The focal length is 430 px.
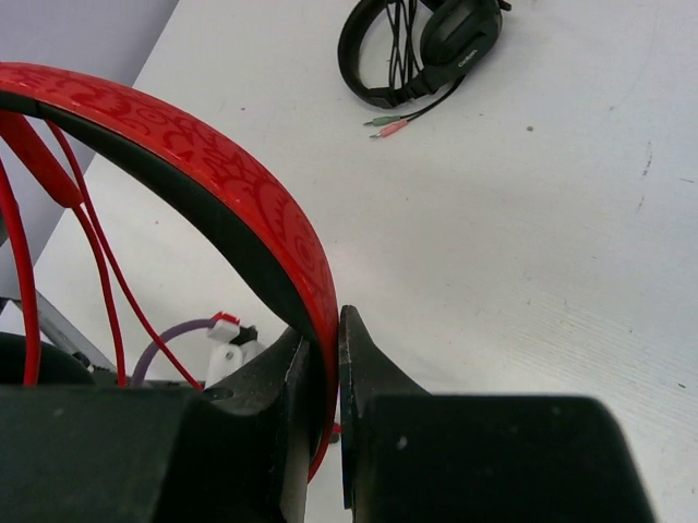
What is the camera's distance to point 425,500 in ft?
0.109

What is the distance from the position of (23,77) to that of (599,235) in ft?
1.360

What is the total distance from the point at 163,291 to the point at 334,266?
0.274m

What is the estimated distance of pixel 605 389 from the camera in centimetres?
34.9

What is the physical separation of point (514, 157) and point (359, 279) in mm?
206

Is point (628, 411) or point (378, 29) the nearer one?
point (628, 411)

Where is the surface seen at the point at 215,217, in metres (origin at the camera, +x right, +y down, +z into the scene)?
(-0.030, -0.011, 0.095)

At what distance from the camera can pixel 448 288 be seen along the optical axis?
42.9 centimetres

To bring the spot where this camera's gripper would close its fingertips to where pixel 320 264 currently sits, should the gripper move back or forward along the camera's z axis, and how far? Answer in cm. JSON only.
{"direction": "back", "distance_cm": 3.6}

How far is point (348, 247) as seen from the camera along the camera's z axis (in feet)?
1.611

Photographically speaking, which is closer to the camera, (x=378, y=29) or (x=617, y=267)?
(x=617, y=267)

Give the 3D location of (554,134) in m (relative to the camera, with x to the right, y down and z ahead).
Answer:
(0.205, -0.133, 0.423)

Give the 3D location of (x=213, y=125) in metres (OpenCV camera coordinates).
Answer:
(-0.209, -0.219, 0.654)

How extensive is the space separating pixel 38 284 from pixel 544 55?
85.1 centimetres

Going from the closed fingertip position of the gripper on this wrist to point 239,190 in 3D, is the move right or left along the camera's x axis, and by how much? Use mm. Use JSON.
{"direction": "left", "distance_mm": 18}

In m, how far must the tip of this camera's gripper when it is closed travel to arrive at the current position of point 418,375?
0.293

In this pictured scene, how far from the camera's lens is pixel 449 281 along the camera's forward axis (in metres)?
0.430

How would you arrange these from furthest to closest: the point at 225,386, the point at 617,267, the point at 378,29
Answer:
the point at 378,29, the point at 617,267, the point at 225,386

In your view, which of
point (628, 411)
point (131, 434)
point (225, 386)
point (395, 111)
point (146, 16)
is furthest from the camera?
point (146, 16)

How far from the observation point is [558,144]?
16.47 inches

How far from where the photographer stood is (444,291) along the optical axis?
429mm

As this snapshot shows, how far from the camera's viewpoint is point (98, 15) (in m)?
0.728

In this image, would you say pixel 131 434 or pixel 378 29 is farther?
pixel 378 29

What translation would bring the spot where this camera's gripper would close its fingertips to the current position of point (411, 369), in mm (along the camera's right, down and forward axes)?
(68, 84, 273)

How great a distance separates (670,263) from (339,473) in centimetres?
35.6

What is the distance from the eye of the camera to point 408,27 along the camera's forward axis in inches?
20.17

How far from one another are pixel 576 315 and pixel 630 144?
0.168m
